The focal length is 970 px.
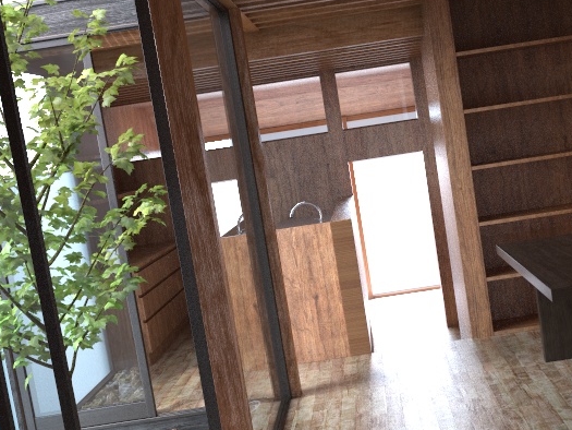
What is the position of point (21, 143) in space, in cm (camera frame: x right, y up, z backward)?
(-97, 26, -368)

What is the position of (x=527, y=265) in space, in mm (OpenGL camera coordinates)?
(1208, -252, -4740)

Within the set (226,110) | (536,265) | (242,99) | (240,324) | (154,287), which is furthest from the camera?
(154,287)

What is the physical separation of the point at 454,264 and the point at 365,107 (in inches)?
94.9

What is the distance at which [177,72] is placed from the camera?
355cm

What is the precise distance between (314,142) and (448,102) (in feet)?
8.93

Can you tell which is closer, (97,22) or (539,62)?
(97,22)

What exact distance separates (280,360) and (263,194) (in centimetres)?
98

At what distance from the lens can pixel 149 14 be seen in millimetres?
3598

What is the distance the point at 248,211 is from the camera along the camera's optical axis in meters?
5.34

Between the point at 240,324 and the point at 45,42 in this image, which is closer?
the point at 240,324

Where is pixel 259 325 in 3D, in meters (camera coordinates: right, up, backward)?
(-0.13, -0.58, -5.05)

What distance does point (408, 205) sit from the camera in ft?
36.6

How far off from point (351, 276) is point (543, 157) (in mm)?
1514

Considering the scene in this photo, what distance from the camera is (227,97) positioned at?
5169mm

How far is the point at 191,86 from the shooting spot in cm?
356

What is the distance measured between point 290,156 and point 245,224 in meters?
3.92

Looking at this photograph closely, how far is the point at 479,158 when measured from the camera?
6761mm

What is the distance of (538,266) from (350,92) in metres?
4.56

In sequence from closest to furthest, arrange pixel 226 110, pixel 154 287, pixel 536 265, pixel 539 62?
pixel 536 265, pixel 226 110, pixel 539 62, pixel 154 287

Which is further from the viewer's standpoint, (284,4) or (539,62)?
(539,62)

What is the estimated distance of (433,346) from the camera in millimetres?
6458

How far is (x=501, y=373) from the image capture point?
216 inches
